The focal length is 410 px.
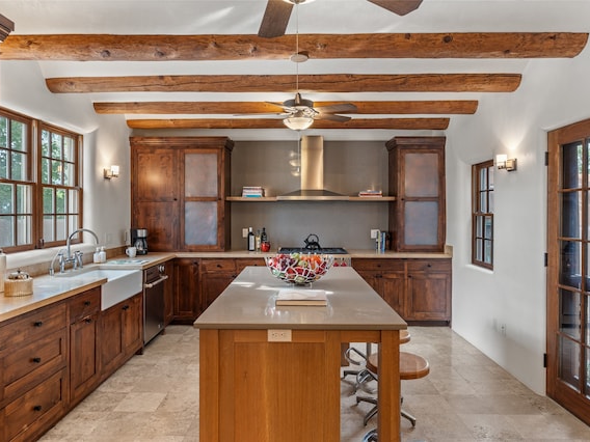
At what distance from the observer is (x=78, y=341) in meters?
3.03

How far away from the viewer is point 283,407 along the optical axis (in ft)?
6.74

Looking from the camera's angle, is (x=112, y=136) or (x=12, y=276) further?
(x=112, y=136)

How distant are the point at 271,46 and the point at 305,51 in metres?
0.25

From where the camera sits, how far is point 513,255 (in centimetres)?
368

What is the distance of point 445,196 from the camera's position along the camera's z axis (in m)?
5.42

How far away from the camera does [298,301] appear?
2.37 m

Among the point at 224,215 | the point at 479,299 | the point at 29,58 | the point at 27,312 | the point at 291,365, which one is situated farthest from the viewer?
the point at 224,215

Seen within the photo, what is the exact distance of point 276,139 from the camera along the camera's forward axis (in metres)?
5.94

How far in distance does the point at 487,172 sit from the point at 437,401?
2578 mm

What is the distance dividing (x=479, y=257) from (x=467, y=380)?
5.32ft

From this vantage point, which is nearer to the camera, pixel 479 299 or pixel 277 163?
pixel 479 299

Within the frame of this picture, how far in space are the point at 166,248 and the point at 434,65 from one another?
3.83 metres

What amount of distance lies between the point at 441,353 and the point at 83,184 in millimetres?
4200

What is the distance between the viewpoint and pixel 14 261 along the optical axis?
130 inches

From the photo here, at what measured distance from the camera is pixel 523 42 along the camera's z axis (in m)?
2.84

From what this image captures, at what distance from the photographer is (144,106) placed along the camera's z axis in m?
4.69

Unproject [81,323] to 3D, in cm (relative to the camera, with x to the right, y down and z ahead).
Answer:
(-157, 75, 306)

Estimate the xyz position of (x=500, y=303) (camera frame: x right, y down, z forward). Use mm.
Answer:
(1963, 790, 3945)

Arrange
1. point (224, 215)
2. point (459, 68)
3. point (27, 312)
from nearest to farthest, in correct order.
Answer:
point (27, 312), point (459, 68), point (224, 215)

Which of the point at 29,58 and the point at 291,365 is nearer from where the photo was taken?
the point at 291,365

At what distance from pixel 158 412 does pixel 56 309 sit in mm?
1016

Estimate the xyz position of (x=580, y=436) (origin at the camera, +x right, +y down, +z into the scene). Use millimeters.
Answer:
(1831, 1384, 2643)
